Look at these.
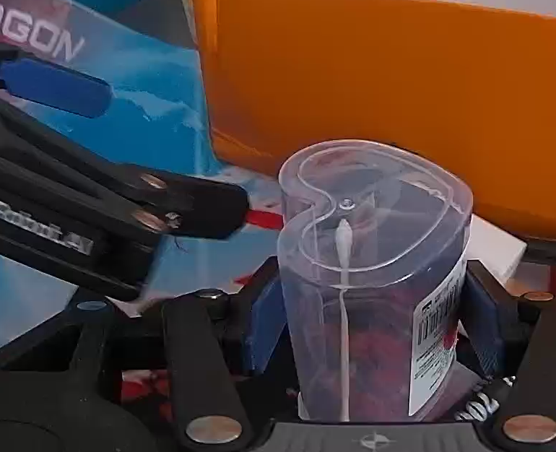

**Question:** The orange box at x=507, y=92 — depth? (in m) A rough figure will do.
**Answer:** 0.18

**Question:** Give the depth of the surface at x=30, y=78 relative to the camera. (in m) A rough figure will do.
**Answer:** 0.20

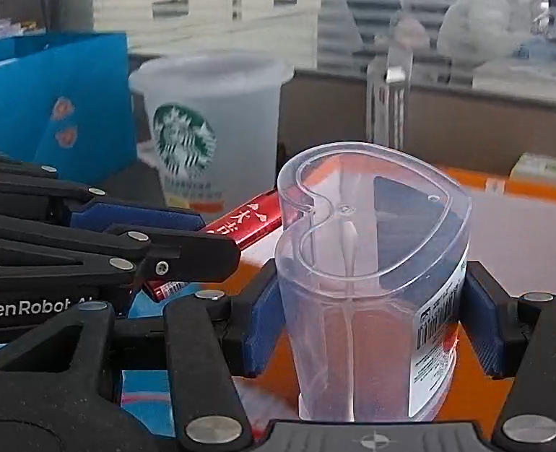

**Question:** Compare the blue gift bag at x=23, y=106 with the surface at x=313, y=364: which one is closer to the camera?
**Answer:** surface at x=313, y=364

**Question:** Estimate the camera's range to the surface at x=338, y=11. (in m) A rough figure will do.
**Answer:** 0.63

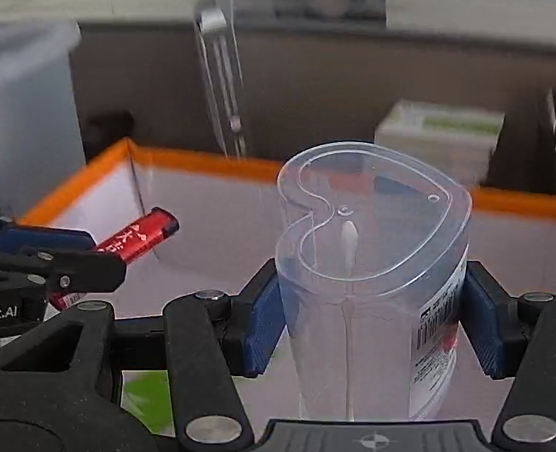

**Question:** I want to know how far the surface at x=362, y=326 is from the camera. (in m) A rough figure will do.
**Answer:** 0.11

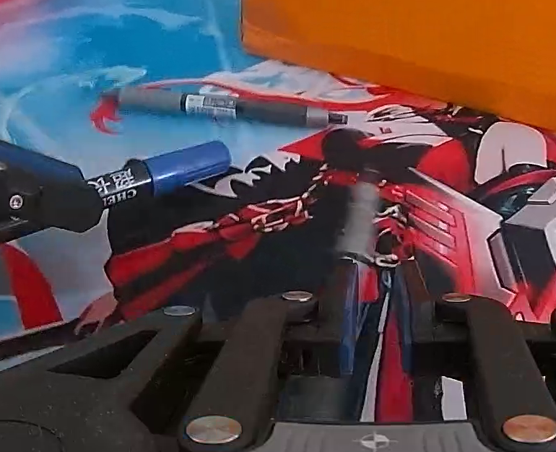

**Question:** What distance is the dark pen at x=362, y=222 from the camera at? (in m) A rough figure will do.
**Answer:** 0.22

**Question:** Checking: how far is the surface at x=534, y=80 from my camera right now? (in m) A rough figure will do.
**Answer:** 0.23

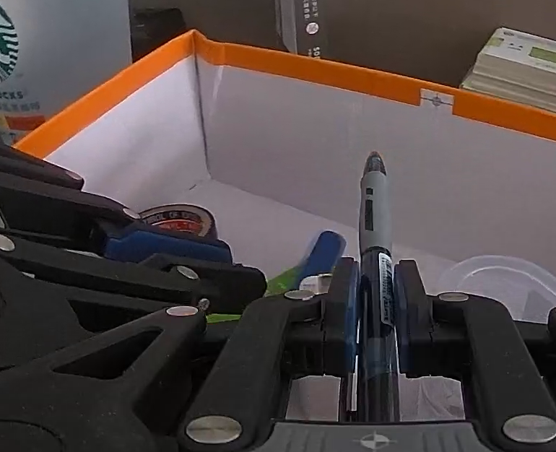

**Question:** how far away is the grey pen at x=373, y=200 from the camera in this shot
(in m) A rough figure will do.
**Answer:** 0.16

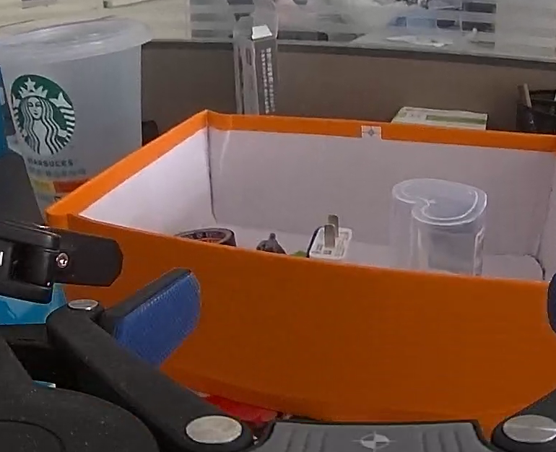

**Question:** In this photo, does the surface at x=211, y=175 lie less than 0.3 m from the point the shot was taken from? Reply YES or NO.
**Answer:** NO

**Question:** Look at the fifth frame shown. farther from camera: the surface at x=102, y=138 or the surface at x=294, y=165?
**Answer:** surface at x=294, y=165

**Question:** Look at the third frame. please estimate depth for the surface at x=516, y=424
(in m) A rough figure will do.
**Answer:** 0.06

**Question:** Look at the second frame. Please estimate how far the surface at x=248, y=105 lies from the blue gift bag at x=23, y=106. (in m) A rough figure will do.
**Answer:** 0.29

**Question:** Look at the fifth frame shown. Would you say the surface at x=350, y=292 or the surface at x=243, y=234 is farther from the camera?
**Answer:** surface at x=243, y=234

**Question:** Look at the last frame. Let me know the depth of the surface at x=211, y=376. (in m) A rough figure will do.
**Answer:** 0.29

